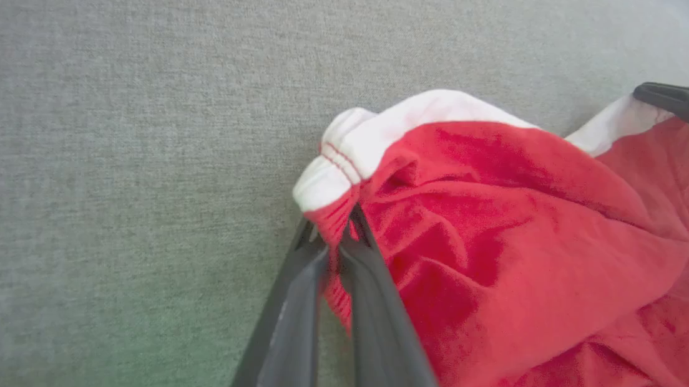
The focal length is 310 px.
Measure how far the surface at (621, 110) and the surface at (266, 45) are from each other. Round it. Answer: From the surface at (621, 110) to the surface at (266, 45) it is 0.23 metres.
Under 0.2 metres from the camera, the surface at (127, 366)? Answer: Yes.
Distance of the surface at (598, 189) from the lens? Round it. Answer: From where the picture was taken, the surface at (598, 189) is about 0.16 metres away.
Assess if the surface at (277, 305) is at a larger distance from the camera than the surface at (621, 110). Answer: No.
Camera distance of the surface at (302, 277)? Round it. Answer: Along the camera's viewing axis, the surface at (302, 277) is 0.07 metres out.
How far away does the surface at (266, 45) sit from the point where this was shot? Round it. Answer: The surface at (266, 45) lies at roughly 0.13 metres from the camera.
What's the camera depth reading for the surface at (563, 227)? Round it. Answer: From the viewpoint of this photo, the surface at (563, 227) is 0.15 metres away.
